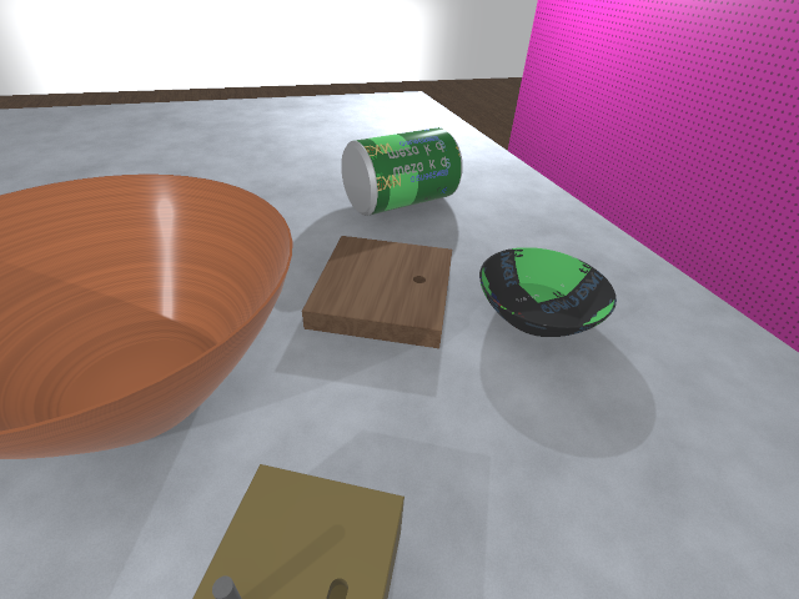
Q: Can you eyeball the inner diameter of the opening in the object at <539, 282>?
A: 9.7 cm
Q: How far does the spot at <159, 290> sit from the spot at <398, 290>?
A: 16.8 cm
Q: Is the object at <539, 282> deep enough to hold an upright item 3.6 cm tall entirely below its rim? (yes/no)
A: no
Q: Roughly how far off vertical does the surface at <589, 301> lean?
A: 40 deg
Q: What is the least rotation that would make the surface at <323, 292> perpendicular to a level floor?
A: 90 deg
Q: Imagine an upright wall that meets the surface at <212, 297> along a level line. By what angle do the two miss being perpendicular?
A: 54 deg
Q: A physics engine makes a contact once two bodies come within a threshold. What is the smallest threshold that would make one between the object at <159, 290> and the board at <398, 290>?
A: 4.4 cm
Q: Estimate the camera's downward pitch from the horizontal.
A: 39 deg
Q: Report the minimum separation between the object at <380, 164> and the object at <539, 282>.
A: 12.5 cm
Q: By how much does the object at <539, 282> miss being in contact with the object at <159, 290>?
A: 14.6 cm
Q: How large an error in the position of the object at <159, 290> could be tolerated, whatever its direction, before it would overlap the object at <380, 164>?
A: 15.7 cm
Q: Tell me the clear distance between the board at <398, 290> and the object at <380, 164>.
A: 5.3 cm
